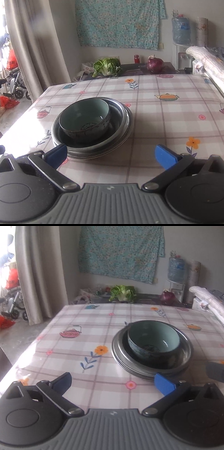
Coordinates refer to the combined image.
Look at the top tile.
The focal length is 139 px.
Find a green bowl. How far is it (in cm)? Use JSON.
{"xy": [84, 120], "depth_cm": 34.3}
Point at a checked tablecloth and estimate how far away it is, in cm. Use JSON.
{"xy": [173, 118], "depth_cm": 33.8}
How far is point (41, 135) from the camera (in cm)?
37.7
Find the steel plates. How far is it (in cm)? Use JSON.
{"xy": [123, 118], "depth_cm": 28.2}
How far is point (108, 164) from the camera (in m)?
0.266
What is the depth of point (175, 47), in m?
1.663
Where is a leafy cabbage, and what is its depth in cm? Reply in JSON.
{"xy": [107, 66], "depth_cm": 74.4}
